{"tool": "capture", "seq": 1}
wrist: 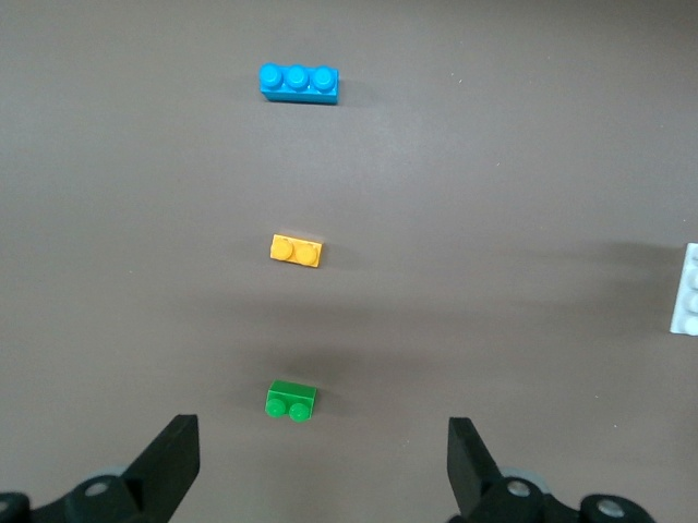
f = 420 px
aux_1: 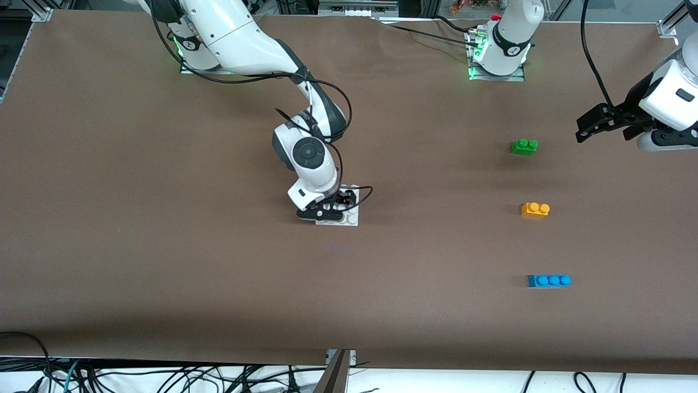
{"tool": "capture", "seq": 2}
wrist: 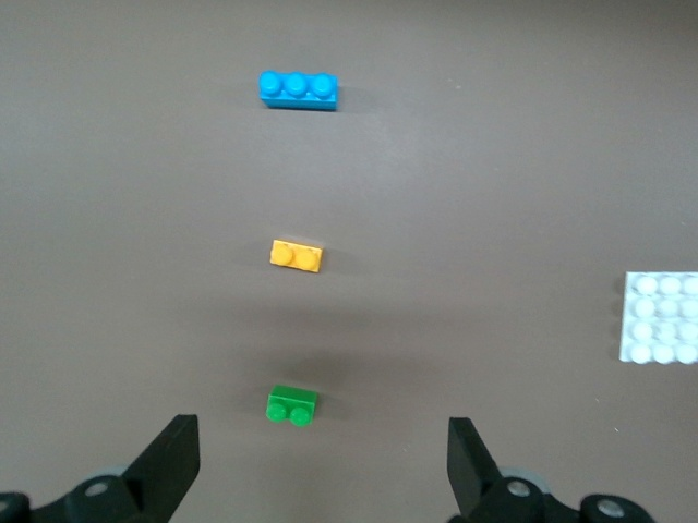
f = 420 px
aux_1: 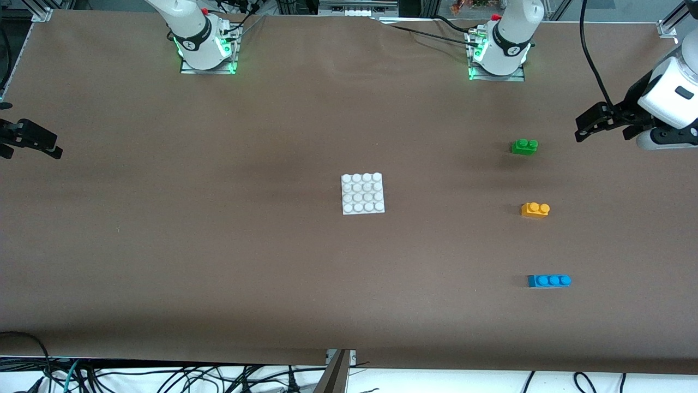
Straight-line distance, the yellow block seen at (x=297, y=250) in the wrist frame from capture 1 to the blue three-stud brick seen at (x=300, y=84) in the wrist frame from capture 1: 8.0 inches.
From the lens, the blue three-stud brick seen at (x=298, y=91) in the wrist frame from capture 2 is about 20.3 inches away.
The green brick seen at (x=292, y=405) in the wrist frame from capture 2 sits 22.4 inches from the camera.
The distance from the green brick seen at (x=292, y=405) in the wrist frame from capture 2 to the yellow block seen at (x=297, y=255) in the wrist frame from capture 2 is 8.0 inches.
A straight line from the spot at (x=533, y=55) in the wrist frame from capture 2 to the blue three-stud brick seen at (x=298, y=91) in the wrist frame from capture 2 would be 12.2 inches long.
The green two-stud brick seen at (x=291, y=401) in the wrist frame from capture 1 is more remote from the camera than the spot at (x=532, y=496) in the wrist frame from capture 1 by 18.3 inches.
